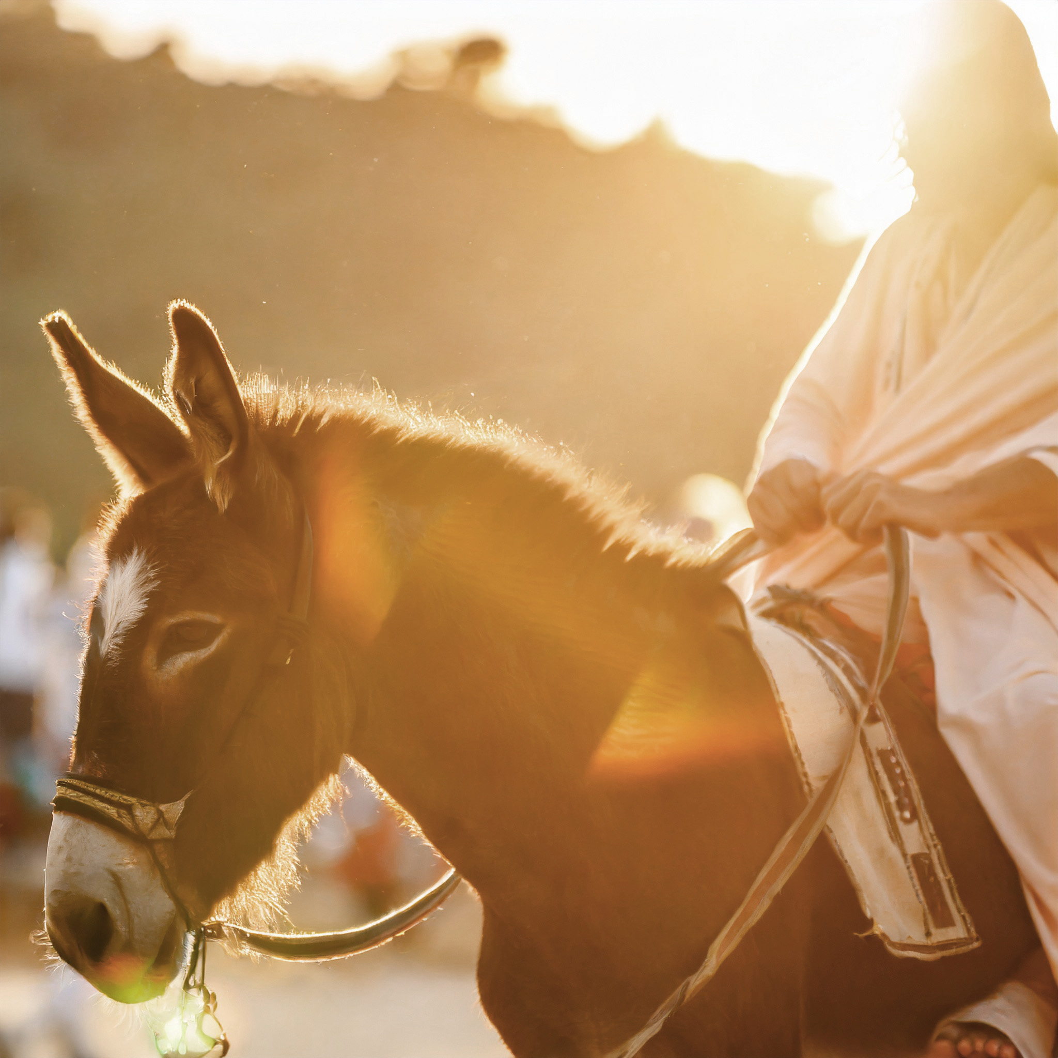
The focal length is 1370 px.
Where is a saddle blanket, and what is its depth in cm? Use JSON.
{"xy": [865, 798], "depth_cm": 118.7}
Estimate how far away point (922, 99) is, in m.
1.42
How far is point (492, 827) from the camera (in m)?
1.17
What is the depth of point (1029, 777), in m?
1.17
